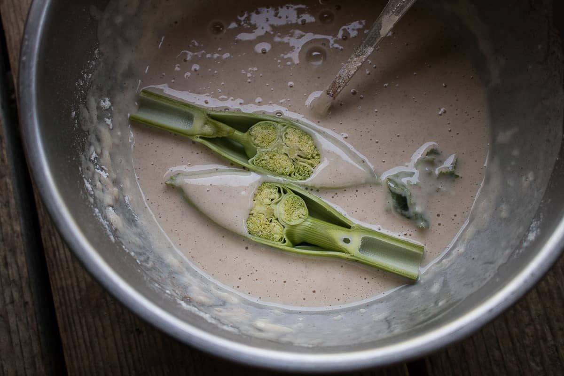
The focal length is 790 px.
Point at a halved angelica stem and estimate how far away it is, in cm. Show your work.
Position in the image: (301, 223)
Endpoints: (169, 181), (420, 262)
Span in pixels = √((420 - 169)² + (262 - 181)²) = 264 px
Actual span ≈ 12.8 cm
Distance = focal length · actual span / span in pixels = 790 · 12.8 / 264 = 38.3 cm
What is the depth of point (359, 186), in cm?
38.9
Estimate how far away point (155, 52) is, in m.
0.399
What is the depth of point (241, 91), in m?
0.399
